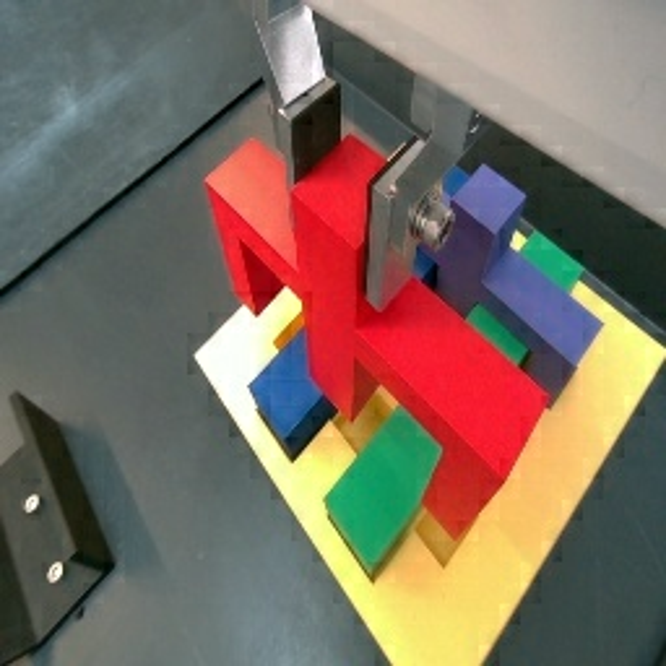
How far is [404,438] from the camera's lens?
0.231 meters

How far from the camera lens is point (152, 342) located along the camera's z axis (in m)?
0.372

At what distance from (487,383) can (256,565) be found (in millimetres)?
214

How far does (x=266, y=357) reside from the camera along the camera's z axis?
0.291 metres

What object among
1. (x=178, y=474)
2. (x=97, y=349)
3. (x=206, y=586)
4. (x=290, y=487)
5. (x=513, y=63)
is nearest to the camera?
(x=513, y=63)

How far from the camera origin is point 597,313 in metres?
0.279

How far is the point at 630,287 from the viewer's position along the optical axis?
0.333 m

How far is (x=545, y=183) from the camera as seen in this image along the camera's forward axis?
13.95 inches

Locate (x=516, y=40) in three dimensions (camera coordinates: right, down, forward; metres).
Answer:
(0.030, -0.034, 0.063)

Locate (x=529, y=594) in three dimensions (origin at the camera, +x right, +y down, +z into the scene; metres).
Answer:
(0.135, 0.130, 0.266)

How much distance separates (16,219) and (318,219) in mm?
425

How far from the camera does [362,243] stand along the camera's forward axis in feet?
0.418

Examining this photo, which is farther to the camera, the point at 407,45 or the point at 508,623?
the point at 508,623

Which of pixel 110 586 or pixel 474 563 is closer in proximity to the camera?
pixel 474 563

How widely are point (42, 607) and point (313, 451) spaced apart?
214mm

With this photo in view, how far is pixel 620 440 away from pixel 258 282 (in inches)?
10.89

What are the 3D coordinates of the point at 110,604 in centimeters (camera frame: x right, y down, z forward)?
(-15.5, 14.7, 29.0)

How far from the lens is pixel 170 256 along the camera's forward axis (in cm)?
41.0

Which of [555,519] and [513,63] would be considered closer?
[513,63]

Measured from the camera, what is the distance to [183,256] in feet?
1.339

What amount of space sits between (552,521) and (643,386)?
0.307 ft

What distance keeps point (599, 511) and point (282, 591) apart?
22.5cm

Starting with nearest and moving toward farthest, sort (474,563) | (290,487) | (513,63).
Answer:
(513,63), (474,563), (290,487)
